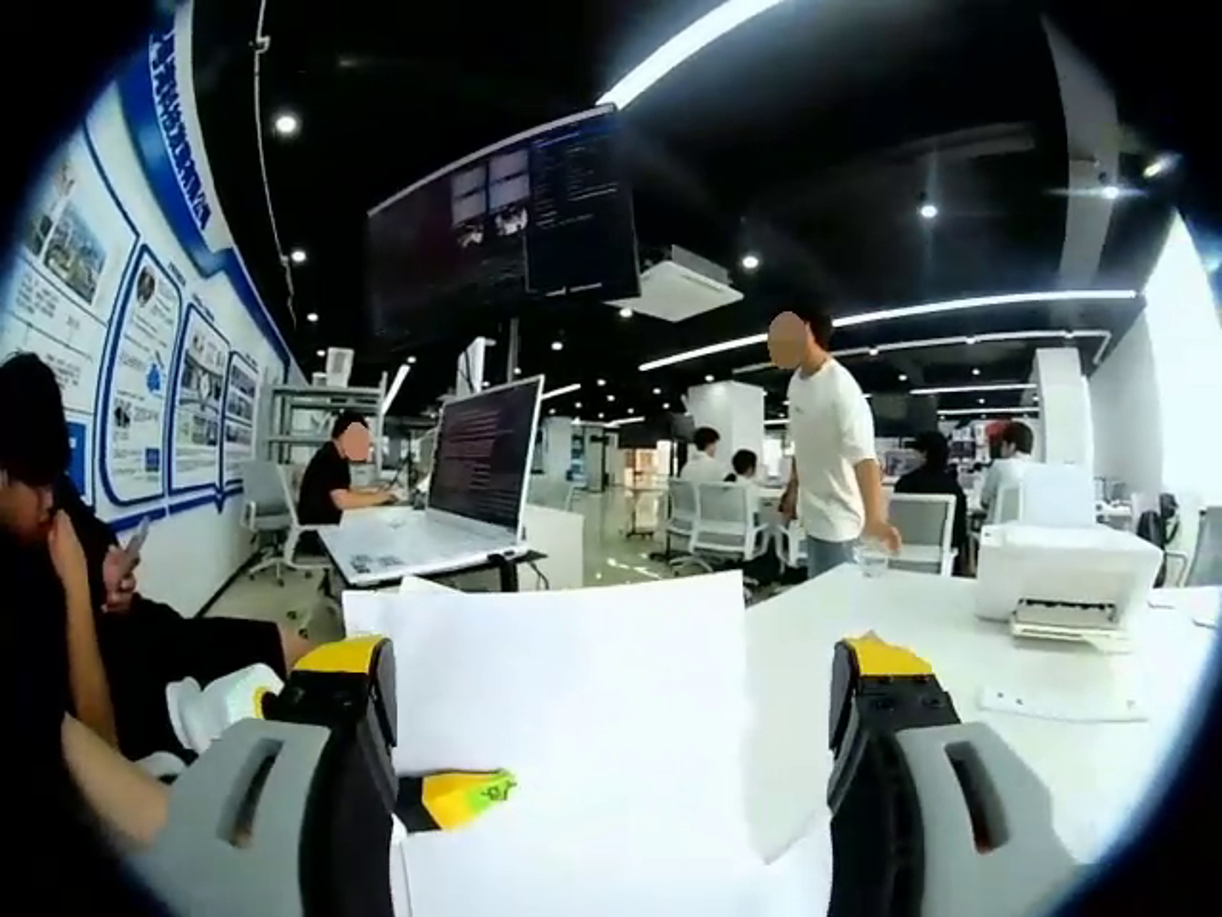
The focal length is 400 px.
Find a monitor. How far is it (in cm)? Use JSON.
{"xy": [485, 430], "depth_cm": 65.1}
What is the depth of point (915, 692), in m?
0.06
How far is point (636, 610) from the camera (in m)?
0.19
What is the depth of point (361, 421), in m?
2.02
